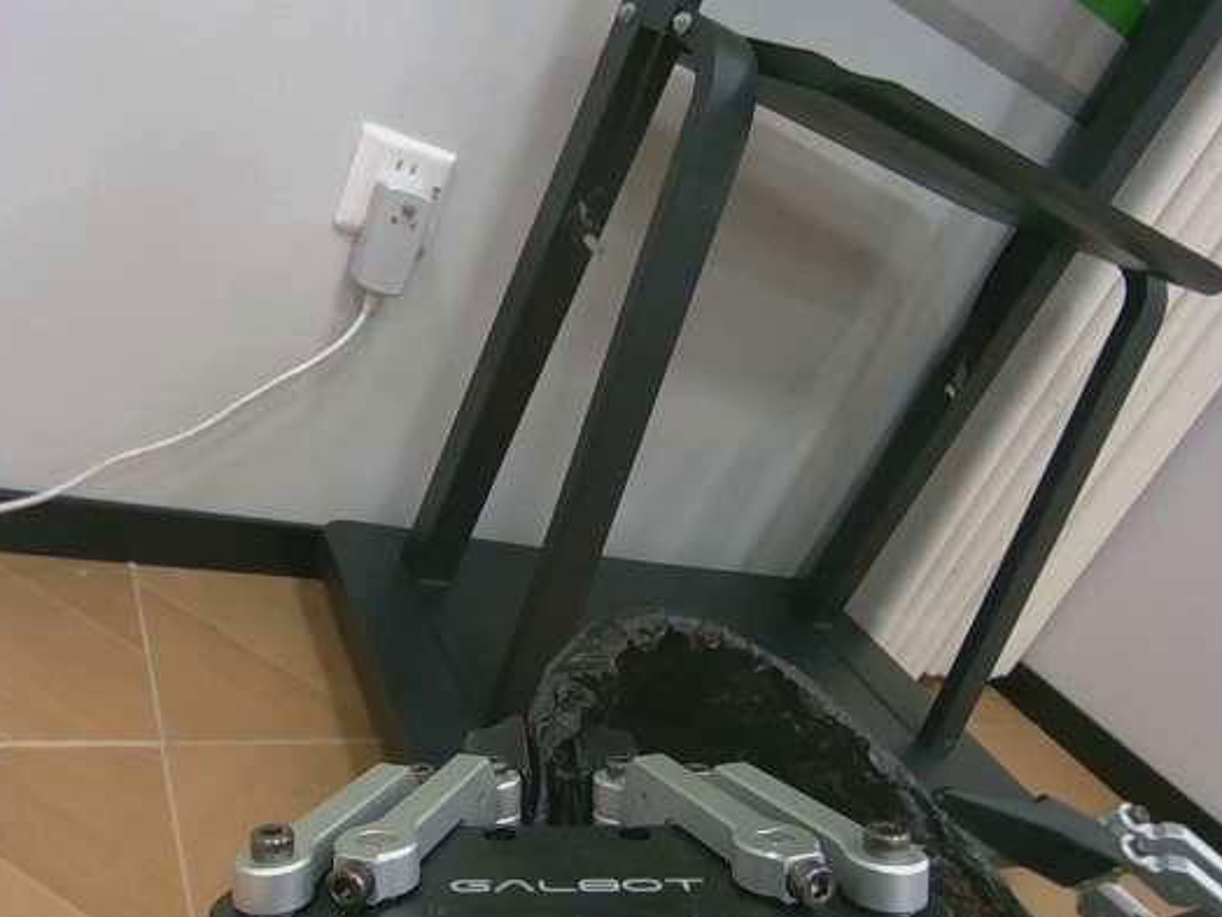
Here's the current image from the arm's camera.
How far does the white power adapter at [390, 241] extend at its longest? 8.3 cm
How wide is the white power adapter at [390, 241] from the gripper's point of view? 4.8 cm
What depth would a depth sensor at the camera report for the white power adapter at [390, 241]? 74.2 cm
